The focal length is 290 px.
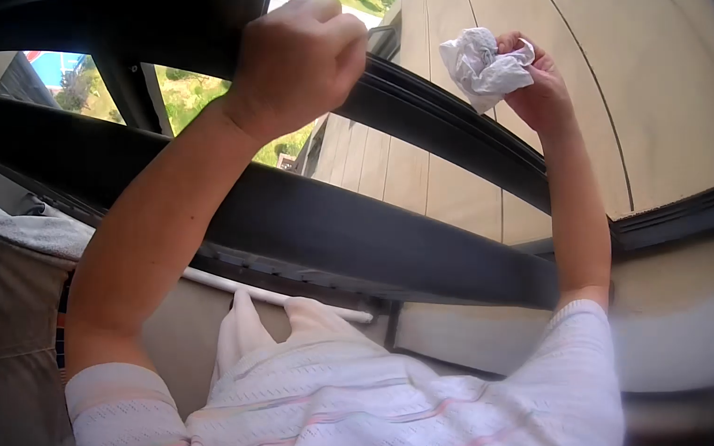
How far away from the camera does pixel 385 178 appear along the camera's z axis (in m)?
2.220

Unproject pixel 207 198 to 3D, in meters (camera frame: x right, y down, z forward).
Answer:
(-0.097, -0.015, 0.169)

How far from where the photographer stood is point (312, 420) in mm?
177

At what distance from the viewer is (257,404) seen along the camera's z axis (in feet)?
0.689

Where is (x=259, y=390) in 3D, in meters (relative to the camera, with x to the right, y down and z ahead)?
(-0.089, 0.159, 0.227)

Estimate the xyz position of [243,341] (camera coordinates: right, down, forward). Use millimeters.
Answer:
(-211, 228, 487)

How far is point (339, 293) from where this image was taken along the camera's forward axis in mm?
1246

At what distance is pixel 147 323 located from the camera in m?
0.850

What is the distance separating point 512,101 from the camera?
25.9cm

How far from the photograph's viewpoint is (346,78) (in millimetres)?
176

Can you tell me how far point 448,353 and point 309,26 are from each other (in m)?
1.034

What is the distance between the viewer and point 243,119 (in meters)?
0.163

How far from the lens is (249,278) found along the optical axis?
3.500ft
